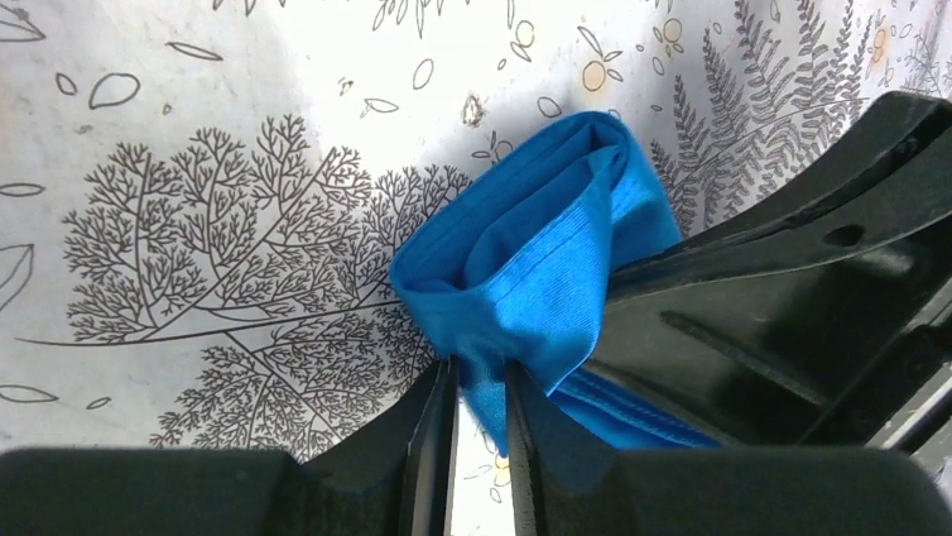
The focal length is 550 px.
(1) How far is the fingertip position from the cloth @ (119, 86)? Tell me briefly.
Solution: Around 10.0 centimeters to the cloth @ (119, 86).
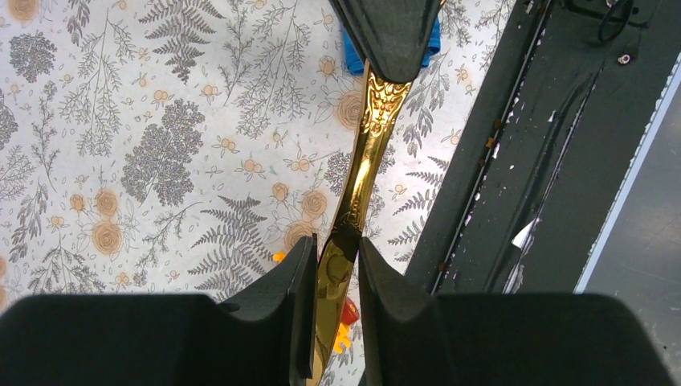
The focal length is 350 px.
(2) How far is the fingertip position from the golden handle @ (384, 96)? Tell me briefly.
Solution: Around 6.4 centimeters to the golden handle @ (384, 96).
